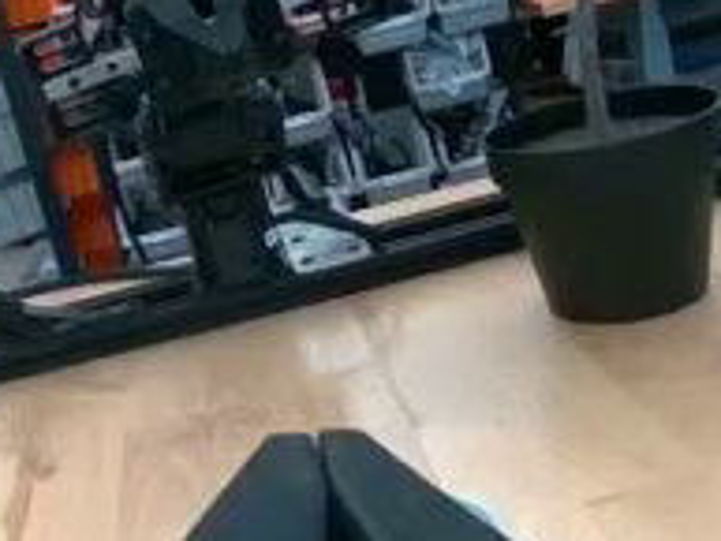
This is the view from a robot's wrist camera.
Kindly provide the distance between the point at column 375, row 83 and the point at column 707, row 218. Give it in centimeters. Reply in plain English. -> The Euclidean distance from the point at column 375, row 83 to the point at column 707, row 218 measures 197.9 cm.
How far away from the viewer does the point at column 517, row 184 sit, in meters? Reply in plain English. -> The point at column 517, row 184 sits 0.626 m from the camera.
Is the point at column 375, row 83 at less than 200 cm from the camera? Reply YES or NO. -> NO.
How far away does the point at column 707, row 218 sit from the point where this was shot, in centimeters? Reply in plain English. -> The point at column 707, row 218 has a depth from the camera of 63.3 cm.
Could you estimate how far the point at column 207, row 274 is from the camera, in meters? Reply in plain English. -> From the viewpoint of this photo, the point at column 207, row 274 is 0.771 m away.
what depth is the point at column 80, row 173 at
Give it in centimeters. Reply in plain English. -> Seen from the camera, the point at column 80, row 173 lies at a depth of 287.1 cm.
